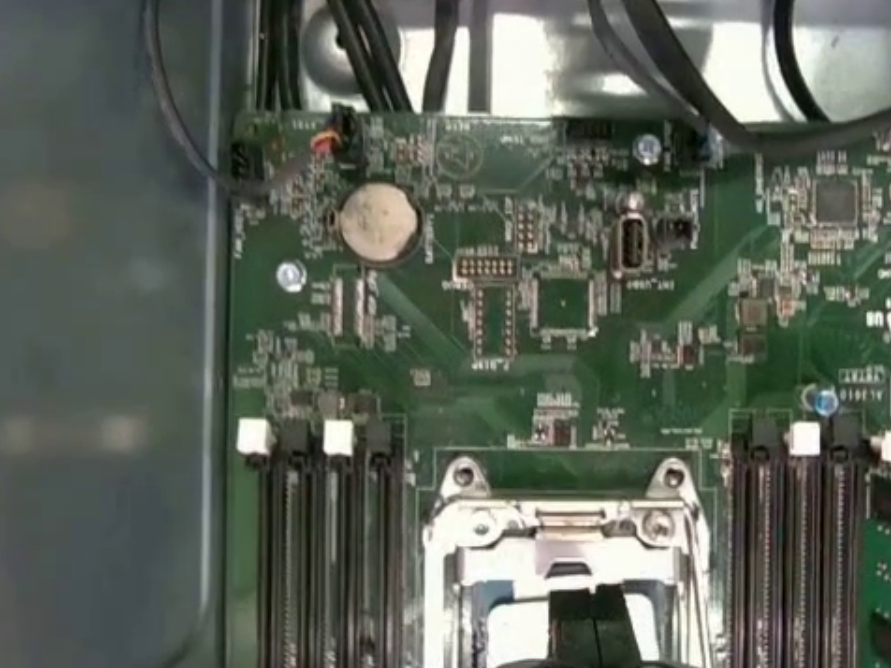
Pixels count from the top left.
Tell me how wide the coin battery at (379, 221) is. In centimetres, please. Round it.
around 2 cm
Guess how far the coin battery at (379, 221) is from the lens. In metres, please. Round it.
around 0.19 m
